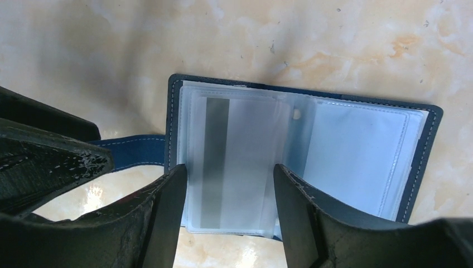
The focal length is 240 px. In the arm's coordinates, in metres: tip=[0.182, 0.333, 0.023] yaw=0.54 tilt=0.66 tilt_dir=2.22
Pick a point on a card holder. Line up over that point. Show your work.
Card holder: pixel (249, 128)
Spot straight below the gripper: (230, 168)
Error right in the picture ≈ 0.012 m
Error up in the picture ≈ 0.026 m
Picture right, in the arm's axes = (cos(yaw), sin(yaw)) = (cos(0.54), sin(0.54)) = (0.858, 0.514)
Picture up, in the arm's axes = (-sin(yaw), cos(yaw)) = (-0.514, 0.858)
Move = error right × picture right + error up × picture up = 0.012 × (0.858, 0.514) + 0.026 × (-0.514, 0.858) = (-0.003, 0.028) m
Target = tip + move = (0.182, 0.333) + (-0.003, 0.028) = (0.179, 0.361) m
Distance to move = √((-0.003)² + 0.028²) = 0.028 m
Lined up before the move (within 0.02 m)? 0.028 ≥ 0.02, so no
